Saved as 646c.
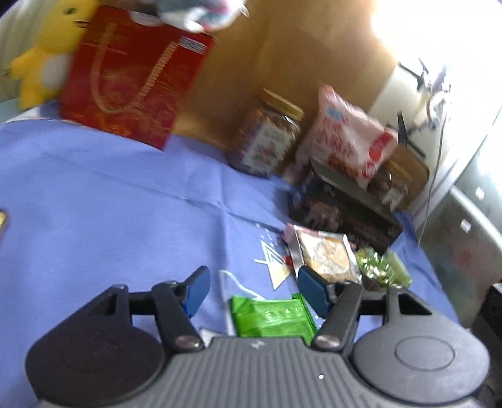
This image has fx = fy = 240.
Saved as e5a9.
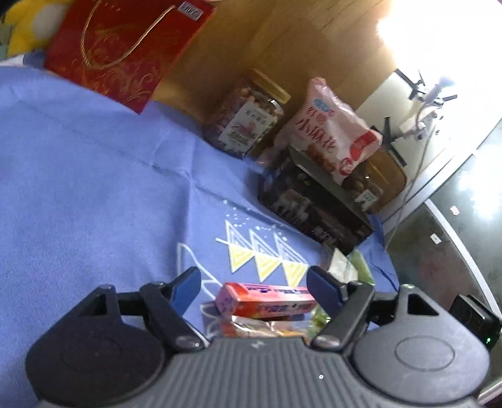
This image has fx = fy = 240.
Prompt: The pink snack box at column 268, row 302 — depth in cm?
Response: It's roughly 18.7 centimeters from the lens.

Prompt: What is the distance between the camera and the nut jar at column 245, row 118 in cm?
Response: The camera is 39.6 centimeters from the nut jar at column 245, row 118.

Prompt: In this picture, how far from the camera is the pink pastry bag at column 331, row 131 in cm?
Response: The pink pastry bag at column 331, row 131 sits about 47.1 centimeters away.

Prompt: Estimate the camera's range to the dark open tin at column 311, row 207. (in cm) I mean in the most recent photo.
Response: I'd estimate 37.0 centimeters.

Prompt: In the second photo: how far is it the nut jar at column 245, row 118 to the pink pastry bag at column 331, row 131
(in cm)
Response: roughly 19.7 centimeters

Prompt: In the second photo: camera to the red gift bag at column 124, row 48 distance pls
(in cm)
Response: The depth is 24.6 centimeters.

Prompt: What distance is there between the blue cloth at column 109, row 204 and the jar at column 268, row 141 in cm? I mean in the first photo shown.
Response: Best guess: 29.6 centimeters.

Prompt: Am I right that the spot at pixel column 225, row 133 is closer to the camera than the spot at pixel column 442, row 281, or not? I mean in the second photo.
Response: Yes

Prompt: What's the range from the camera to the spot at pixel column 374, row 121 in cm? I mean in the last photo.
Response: 54.8 centimeters from the camera.

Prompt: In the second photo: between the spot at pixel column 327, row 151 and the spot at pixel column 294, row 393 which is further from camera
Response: The spot at pixel column 327, row 151 is further.

